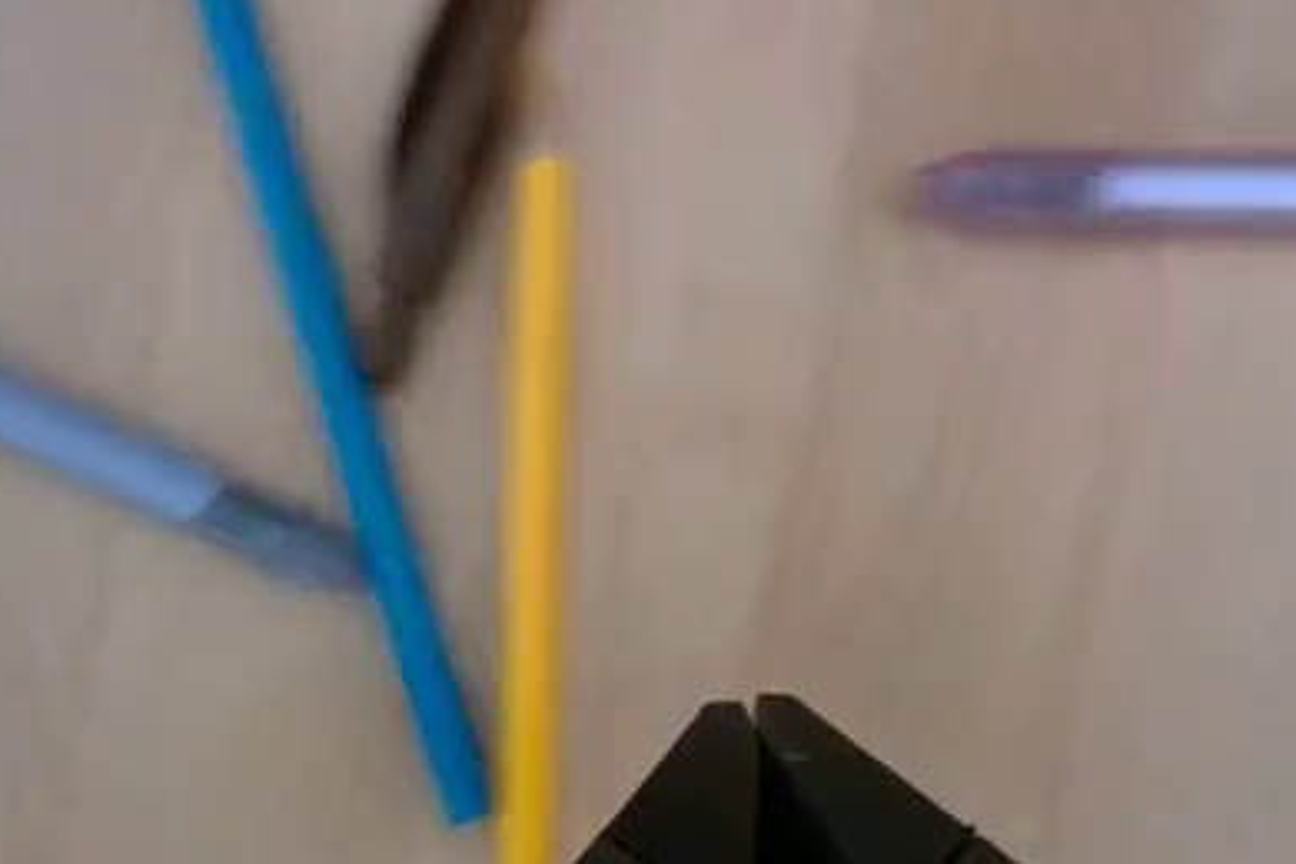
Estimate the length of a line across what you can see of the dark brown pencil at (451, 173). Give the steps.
Physical size ~ 1.5 cm
Edge pixels: (385, 157), (488, 183)
Size in pixels = sqrt((488 - 385)**2 + (183 - 157)**2) = 106 px
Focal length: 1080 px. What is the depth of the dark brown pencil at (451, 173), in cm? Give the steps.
Depth = focal length * physical size / size in pixels = 1080 * 1.5 / 106 = 15.3 cm
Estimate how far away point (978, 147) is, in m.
0.153
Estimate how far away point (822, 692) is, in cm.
15.3
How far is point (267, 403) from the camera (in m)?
0.157
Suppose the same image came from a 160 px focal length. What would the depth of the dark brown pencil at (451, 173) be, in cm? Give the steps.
Depth = focal length * physical size / size in pixels = 160 * 1.5 / 106 = 2.3 cm
